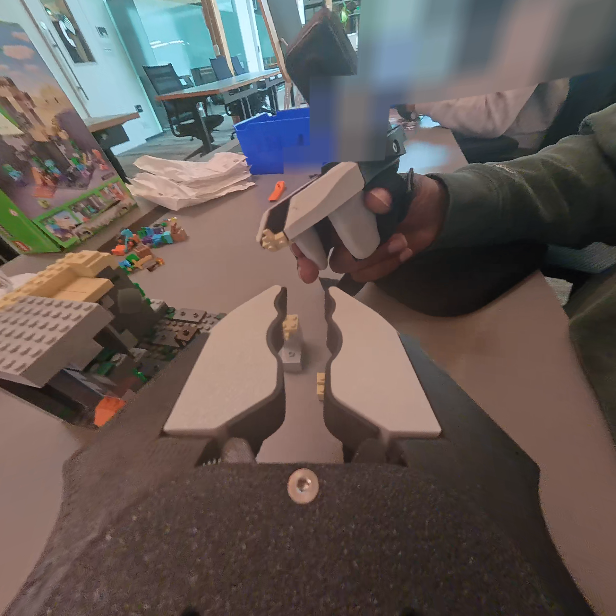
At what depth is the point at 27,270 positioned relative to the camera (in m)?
0.402

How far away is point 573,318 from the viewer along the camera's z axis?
0.708 feet

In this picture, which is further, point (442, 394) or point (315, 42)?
point (315, 42)

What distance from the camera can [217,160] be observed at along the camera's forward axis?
1.867 ft

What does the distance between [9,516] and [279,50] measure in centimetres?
110.5

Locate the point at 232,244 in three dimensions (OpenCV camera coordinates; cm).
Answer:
(-11.1, -9.4, 38.2)

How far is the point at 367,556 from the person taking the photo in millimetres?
41

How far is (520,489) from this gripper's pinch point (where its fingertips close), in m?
0.111

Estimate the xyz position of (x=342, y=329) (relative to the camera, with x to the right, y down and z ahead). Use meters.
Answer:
(0.013, 0.008, 0.097)

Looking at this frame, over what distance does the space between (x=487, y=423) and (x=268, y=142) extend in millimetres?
629

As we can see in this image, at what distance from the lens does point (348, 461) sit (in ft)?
0.541

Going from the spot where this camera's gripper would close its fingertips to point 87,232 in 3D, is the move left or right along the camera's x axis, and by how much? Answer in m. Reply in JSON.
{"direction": "left", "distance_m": 0.387}

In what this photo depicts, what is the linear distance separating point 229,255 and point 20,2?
19.428ft

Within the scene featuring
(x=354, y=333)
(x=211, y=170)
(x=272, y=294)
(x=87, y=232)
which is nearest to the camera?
(x=354, y=333)

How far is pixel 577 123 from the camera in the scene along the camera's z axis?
2.221ft

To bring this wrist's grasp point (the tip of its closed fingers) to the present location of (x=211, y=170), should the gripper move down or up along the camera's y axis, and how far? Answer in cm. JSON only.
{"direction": "up", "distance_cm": 28.7}

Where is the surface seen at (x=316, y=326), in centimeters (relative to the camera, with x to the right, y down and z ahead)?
(0.8, 1.8, 24.9)

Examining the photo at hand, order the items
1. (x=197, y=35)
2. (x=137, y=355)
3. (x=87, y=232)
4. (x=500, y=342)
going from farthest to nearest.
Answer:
(x=197, y=35), (x=87, y=232), (x=137, y=355), (x=500, y=342)

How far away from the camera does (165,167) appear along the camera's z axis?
528 mm

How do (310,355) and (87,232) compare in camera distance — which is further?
(87,232)

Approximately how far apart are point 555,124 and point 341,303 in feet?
3.381

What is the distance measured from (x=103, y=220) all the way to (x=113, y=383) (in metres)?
0.476

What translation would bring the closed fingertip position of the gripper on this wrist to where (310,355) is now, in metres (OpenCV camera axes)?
(0.003, 0.051, 0.083)

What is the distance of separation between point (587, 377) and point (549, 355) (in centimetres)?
2.4

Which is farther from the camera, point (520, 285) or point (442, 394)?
point (520, 285)

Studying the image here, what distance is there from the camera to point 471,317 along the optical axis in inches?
9.23

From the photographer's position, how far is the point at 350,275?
23.6 cm
